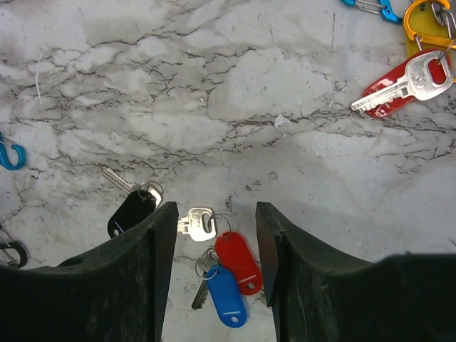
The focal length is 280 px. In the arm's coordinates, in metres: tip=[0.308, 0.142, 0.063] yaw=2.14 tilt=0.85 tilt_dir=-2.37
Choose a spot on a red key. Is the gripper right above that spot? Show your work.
Red key: at (233, 252)
Going straight down, the gripper lands at: (234, 194)
Error right in the picture ≈ 0.000 m
Error up in the picture ≈ -0.040 m
Picture right, in the arm's axes = (cos(yaw), sin(yaw)) = (cos(2.14), sin(2.14)) = (-0.539, 0.842)
Picture up, in the arm's axes = (-sin(yaw), cos(yaw)) = (-0.842, -0.539)
Move = error right × picture right + error up × picture up = 0.000 × (-0.539, 0.842) + (-0.040) × (-0.842, -0.539) = (0.034, 0.022) m
Target = tip + move = (0.308, 0.142) + (0.034, 0.022) = (0.342, 0.164) m
Distance to move = √(0.034² + 0.022²) = 0.040 m
Lined up (within 0.02 m)? 0.040 ≥ 0.02, so no
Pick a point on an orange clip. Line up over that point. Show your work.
Orange clip: at (437, 40)
Going straight down, the gripper lands at: (234, 194)
Error right in the picture ≈ 0.119 m
Error up in the picture ≈ 0.091 m
Picture right, in the arm's axes = (cos(yaw), sin(yaw)) = (cos(2.14), sin(2.14)) = (-0.539, 0.842)
Picture up, in the arm's axes = (-sin(yaw), cos(yaw)) = (-0.842, -0.539)
Move = error right × picture right + error up × picture up = 0.119 × (-0.539, 0.842) + 0.091 × (-0.842, -0.539) = (-0.141, 0.051) m
Target = tip + move = (0.308, 0.142) + (-0.141, 0.051) = (0.167, 0.193) m
Distance to move = √((-0.141)² + 0.051²) = 0.150 m
Lined up to begin with (within 0.02 m)? 0.150 ≥ 0.02, so no
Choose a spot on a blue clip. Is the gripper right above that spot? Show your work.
Blue clip: at (5, 163)
Going straight down, the gripper lands at: (234, 194)
Error right in the picture ≈ -0.191 m
Error up in the picture ≈ 0.022 m
Picture right, in the arm's axes = (cos(yaw), sin(yaw)) = (cos(2.14), sin(2.14)) = (-0.539, 0.842)
Picture up, in the arm's axes = (-sin(yaw), cos(yaw)) = (-0.842, -0.539)
Move = error right × picture right + error up × picture up = -0.191 × (-0.539, 0.842) + 0.022 × (-0.842, -0.539) = (0.084, -0.173) m
Target = tip + move = (0.308, 0.142) + (0.084, -0.173) = (0.392, -0.031) m
Distance to move = √(0.084² + (-0.173)²) = 0.192 m
Lined up (within 0.02 m)? 0.192 ≥ 0.02, so no
